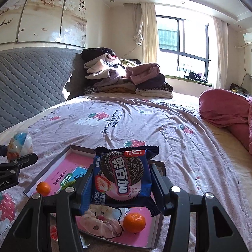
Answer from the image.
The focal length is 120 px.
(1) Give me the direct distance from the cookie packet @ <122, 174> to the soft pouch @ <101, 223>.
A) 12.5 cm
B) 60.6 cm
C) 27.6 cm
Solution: A)
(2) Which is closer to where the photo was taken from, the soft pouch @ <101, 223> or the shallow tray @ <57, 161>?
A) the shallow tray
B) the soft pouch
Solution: B)
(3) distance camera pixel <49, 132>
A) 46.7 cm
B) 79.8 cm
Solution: A)
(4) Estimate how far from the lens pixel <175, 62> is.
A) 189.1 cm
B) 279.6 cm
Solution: B)
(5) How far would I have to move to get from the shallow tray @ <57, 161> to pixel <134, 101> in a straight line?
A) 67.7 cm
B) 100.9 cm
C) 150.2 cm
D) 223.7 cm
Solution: A)
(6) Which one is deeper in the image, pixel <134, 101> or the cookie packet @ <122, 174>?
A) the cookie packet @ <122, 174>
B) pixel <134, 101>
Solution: B)
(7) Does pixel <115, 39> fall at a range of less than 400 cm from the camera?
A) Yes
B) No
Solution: A)
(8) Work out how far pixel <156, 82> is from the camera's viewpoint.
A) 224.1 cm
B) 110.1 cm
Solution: B)
